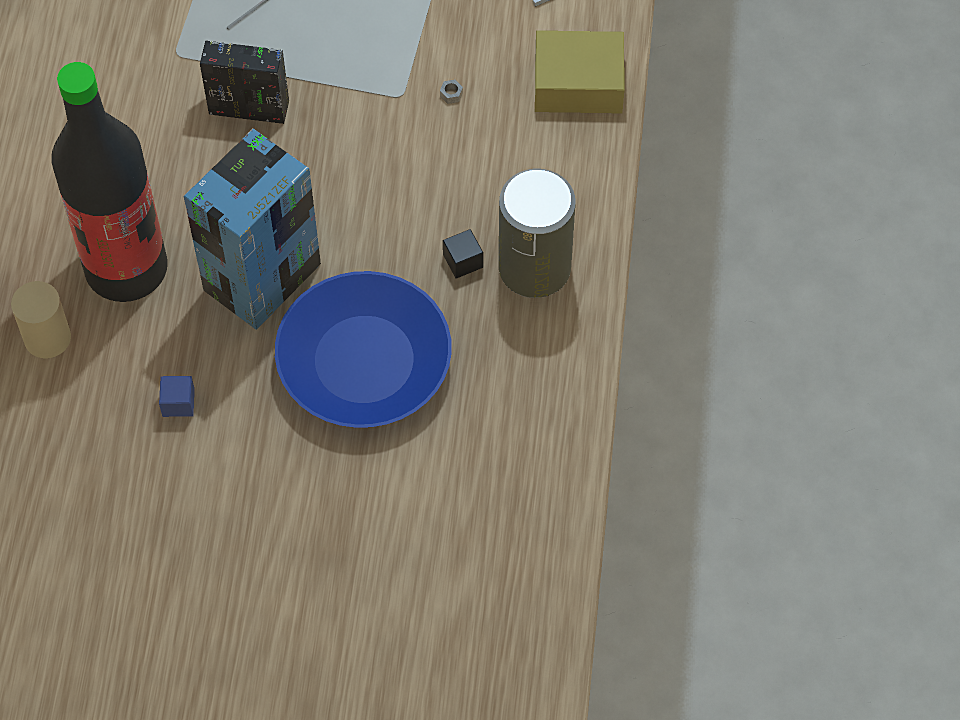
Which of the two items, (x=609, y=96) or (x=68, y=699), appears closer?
(x=68, y=699)

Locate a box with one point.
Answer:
[579,71]

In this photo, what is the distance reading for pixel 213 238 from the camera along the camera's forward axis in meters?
2.038

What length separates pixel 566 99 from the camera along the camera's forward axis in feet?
7.301

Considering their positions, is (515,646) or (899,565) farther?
(899,565)

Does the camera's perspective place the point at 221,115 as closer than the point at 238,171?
No

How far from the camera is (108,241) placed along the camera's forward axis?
2056 millimetres

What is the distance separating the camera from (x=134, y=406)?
2.102 metres

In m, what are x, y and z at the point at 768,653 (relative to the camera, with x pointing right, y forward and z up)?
(0.346, 2.857, -0.352)

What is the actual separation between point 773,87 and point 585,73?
106.5 centimetres

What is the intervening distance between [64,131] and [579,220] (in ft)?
1.615

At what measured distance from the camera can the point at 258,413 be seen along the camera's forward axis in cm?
209.9

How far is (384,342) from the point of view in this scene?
2.127m

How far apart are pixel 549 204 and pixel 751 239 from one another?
3.635ft

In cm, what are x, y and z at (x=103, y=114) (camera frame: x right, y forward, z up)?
(-30.7, 194.5, 20.0)

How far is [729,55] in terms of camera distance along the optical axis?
10.691 ft

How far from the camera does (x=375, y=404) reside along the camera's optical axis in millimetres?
2097

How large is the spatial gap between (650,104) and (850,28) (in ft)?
1.004
